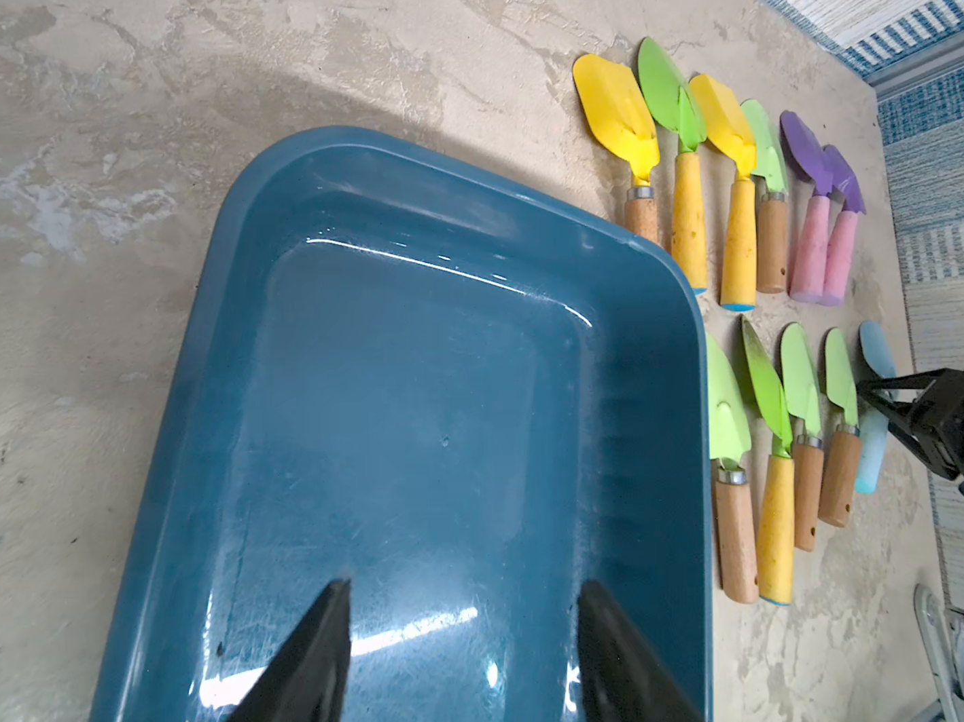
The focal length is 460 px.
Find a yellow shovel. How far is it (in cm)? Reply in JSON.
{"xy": [621, 123], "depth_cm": 30.5}
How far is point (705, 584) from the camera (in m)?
0.229
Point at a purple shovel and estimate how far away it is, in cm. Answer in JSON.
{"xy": [801, 142], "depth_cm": 46.5}
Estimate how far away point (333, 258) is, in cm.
21.9
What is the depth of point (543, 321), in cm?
27.7
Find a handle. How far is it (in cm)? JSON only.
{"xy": [779, 490], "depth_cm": 35.6}
